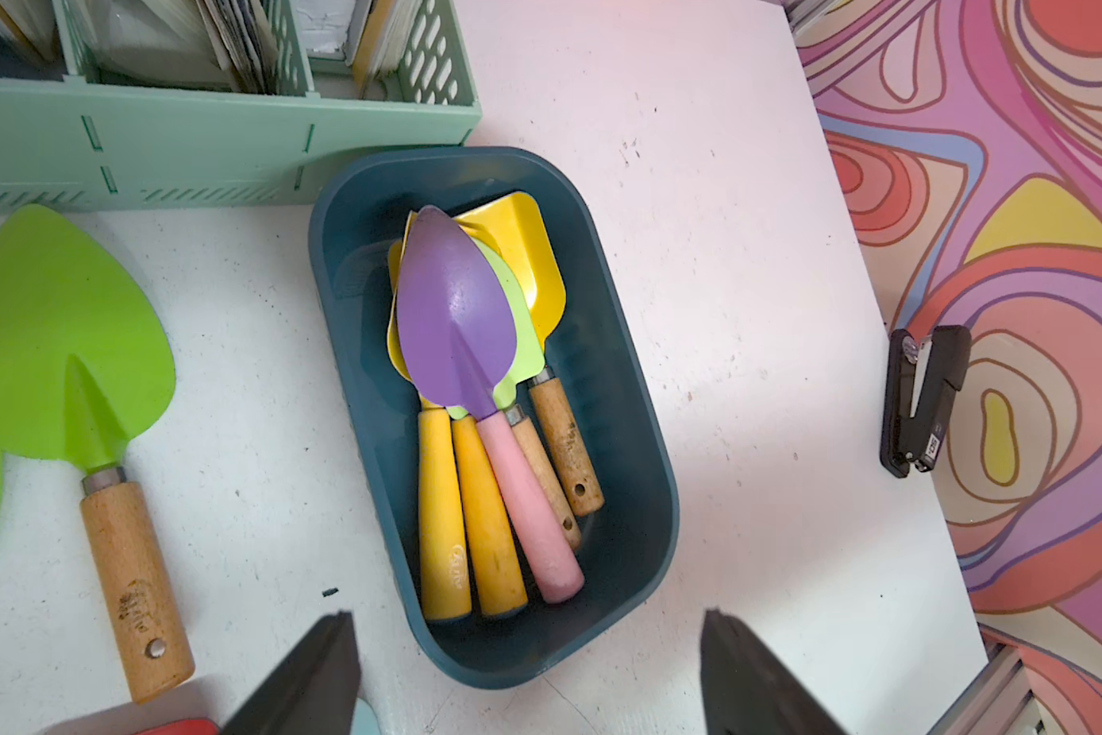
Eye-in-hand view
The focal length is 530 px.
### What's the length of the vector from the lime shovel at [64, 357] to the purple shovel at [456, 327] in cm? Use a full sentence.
The straight-line distance between the lime shovel at [64, 357] and the purple shovel at [456, 327] is 17.3 centimeters.

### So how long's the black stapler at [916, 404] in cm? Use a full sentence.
The object referred to as the black stapler at [916, 404] is roughly 13.9 centimeters long.

